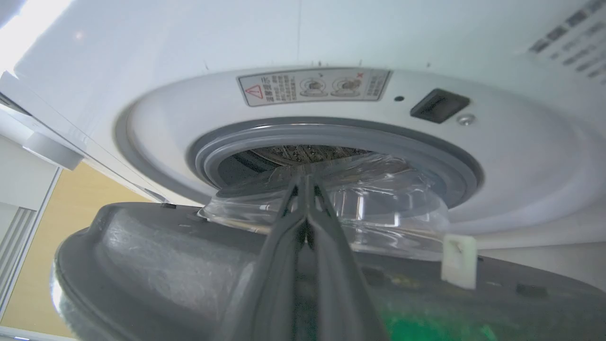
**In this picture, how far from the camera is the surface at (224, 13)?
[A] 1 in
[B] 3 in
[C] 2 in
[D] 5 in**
[B] 3 in

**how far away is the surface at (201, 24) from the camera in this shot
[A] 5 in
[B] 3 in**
[B] 3 in

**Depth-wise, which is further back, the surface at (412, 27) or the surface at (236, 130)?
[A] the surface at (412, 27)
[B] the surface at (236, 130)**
[B] the surface at (236, 130)

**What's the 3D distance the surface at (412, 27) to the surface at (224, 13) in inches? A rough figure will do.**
2 in

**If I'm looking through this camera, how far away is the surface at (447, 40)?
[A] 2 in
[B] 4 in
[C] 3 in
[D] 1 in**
[C] 3 in

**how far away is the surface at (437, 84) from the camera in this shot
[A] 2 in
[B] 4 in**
[B] 4 in

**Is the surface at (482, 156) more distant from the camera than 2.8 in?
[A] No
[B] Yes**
[B] Yes

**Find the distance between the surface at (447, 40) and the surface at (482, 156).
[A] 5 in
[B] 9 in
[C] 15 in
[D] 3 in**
[A] 5 in

